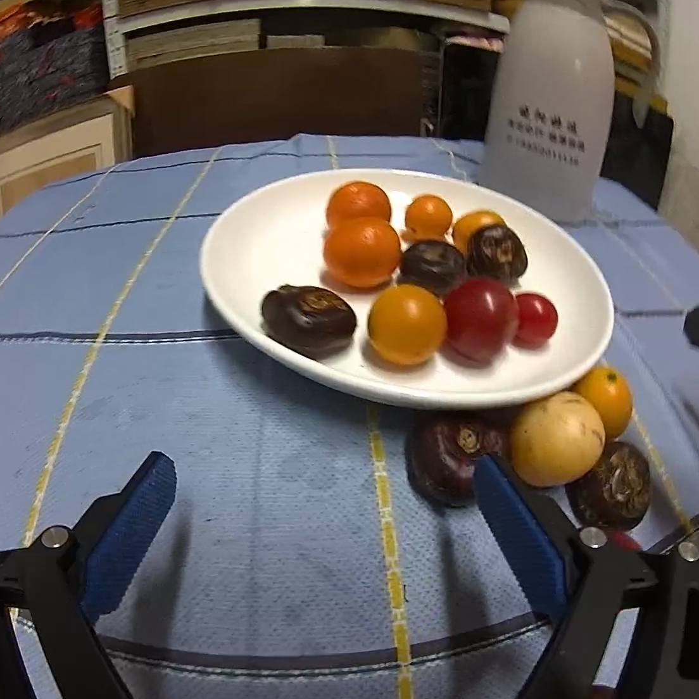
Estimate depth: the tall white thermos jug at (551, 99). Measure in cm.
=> 26.6 cm
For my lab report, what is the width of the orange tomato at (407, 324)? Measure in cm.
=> 3.6 cm
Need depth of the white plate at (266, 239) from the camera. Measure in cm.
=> 26.4 cm
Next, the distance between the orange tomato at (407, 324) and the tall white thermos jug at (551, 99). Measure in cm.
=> 30.7 cm
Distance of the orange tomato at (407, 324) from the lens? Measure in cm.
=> 16.6 cm
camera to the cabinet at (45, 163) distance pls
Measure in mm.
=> 848 mm
